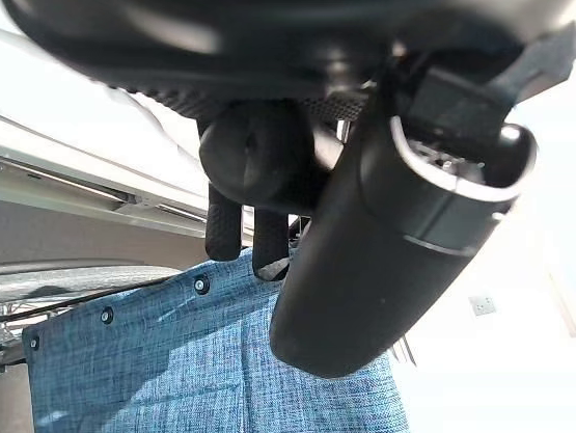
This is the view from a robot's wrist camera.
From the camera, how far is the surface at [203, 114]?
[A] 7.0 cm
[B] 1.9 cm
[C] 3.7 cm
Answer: A
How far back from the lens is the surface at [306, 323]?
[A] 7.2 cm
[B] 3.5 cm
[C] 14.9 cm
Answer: A
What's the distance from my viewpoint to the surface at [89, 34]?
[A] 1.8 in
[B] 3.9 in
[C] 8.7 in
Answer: A
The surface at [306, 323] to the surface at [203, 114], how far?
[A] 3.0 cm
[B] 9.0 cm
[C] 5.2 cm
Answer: C
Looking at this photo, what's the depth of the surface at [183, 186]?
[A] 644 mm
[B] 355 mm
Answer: B
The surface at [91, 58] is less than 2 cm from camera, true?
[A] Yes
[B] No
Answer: B
